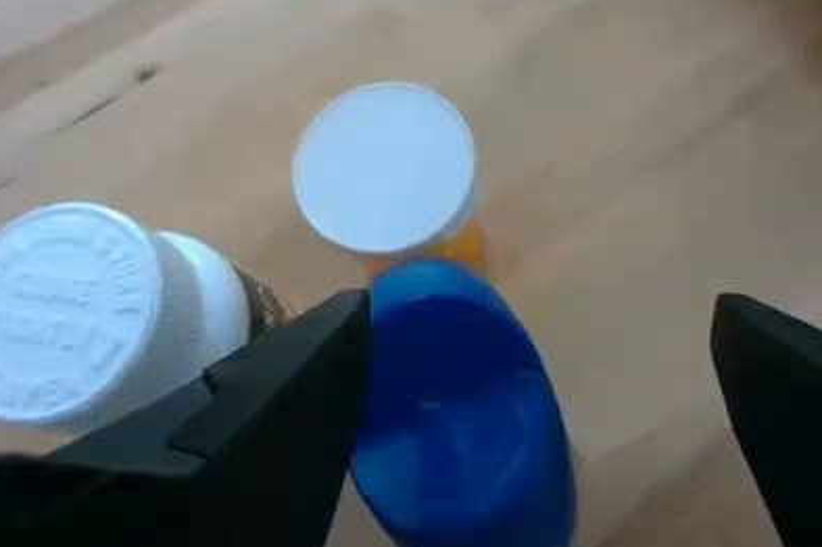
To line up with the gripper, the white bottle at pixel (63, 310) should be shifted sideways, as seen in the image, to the right.
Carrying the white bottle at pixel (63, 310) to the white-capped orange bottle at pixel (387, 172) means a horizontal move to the right in the frame.
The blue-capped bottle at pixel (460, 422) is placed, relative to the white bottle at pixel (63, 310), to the right in this shot.
